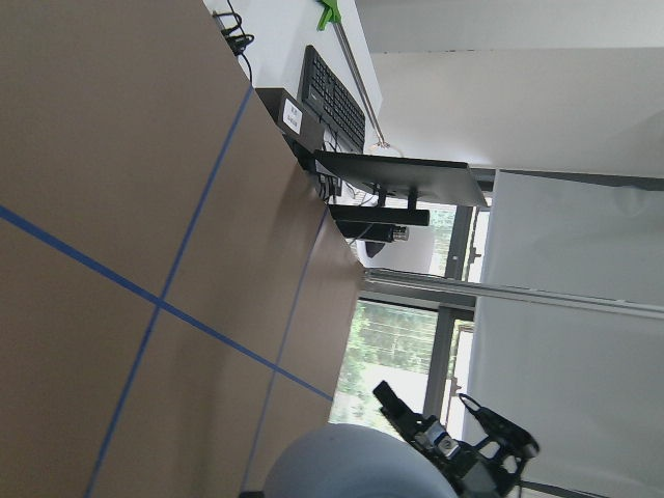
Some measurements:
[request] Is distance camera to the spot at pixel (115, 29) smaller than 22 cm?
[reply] No.
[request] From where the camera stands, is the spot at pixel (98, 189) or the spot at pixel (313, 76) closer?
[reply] That would be the spot at pixel (98, 189).
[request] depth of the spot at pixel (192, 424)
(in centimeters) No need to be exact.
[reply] The camera is 78 cm from the spot at pixel (192, 424).
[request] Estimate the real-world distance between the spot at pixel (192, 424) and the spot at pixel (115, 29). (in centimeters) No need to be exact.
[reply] Straight line: 58 cm.
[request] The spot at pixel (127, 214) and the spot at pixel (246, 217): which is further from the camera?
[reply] the spot at pixel (246, 217)
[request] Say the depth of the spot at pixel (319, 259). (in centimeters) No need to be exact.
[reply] It's roughly 117 cm from the lens.
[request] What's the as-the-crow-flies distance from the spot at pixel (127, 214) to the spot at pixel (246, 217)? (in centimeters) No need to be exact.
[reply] roughly 27 cm
